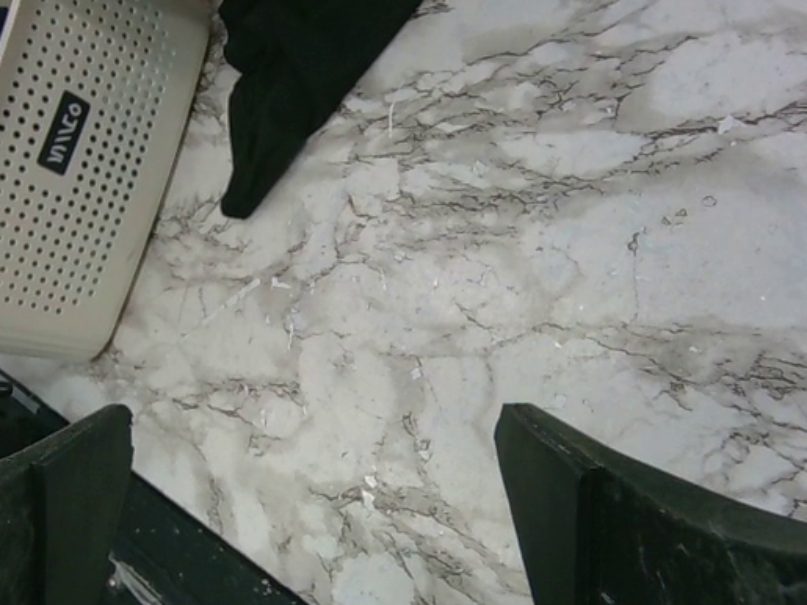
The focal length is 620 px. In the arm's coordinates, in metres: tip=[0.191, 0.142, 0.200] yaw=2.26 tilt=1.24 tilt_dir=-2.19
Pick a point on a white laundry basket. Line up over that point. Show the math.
White laundry basket: pixel (24, 270)
Where the gripper would land: (561, 459)
Error right in the image ≈ -0.340 m
Error up in the image ≈ 0.148 m
Image right, in the arm's axes = (cos(yaw), sin(yaw)) = (cos(2.26), sin(2.26)) = (-0.636, 0.772)
Image up, in the arm's axes = (-sin(yaw), cos(yaw)) = (-0.772, -0.636)
Move = error right × image right + error up × image up = -0.340 × (-0.636, 0.772) + 0.148 × (-0.772, -0.636) = (0.102, -0.357) m
New position = tip + move = (0.191, 0.142) + (0.102, -0.357) = (0.293, -0.215) m
Length of the move = √(0.102² + (-0.357)²) = 0.371 m
Lined up before moving (within 0.02 m)? 0.371 ≥ 0.02, so no
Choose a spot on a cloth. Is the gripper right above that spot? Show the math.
Cloth: pixel (311, 21)
Where the gripper would land: (561, 459)
Error right in the image ≈ -0.119 m
Error up in the image ≈ 0.290 m
Image right, in the arm's axes = (cos(yaw), sin(yaw)) = (cos(2.26), sin(2.26)) = (-0.636, 0.772)
Image up, in the arm's axes = (-sin(yaw), cos(yaw)) = (-0.772, -0.636)
Move = error right × image right + error up × image up = -0.119 × (-0.636, 0.772) + 0.290 × (-0.772, -0.636) = (-0.148, -0.276) m
New position = tip + move = (0.191, 0.142) + (-0.148, -0.276) = (0.043, -0.134) m
Length of the move = √((-0.148)² + (-0.276)²) = 0.313 m
Lined up (within 0.02 m)? 0.313 ≥ 0.02, so no
